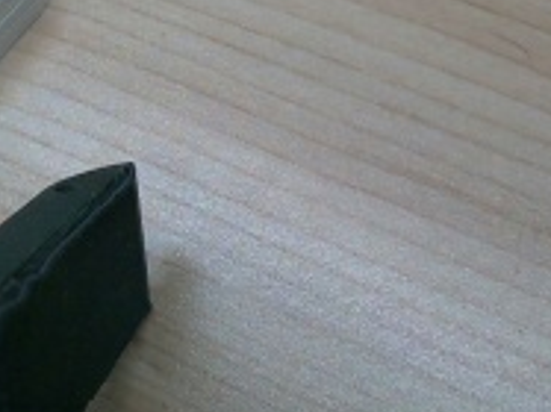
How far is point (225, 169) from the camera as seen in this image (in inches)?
4.41

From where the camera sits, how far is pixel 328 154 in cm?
11.1

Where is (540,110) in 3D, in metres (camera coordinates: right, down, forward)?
(0.048, -0.017, 0.109)

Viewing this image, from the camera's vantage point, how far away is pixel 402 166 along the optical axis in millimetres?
108

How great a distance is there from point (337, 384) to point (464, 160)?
4.3 centimetres

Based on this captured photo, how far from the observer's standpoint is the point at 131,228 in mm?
88

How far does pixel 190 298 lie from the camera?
0.341 feet

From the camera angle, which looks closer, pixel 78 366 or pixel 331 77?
pixel 78 366

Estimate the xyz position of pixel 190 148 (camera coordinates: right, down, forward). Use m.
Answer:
(-0.014, -0.010, 0.114)

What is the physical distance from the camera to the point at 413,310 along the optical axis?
0.324 feet

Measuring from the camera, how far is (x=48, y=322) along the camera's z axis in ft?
0.23

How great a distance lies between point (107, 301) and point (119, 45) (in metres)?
0.06

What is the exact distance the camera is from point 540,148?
0.11 m

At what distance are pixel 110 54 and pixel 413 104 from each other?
58 mm

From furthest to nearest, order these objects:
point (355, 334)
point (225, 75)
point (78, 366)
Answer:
point (225, 75)
point (355, 334)
point (78, 366)

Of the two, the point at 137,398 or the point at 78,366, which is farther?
the point at 137,398

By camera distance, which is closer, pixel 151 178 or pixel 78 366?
pixel 78 366

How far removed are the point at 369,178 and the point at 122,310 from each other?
4.5cm

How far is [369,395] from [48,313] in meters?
0.05

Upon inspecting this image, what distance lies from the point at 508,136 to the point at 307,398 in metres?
0.06

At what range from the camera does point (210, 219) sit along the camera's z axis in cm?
10.9

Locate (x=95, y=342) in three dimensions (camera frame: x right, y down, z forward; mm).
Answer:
(-21, 16, 81)

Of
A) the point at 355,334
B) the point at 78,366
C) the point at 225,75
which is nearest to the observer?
the point at 78,366
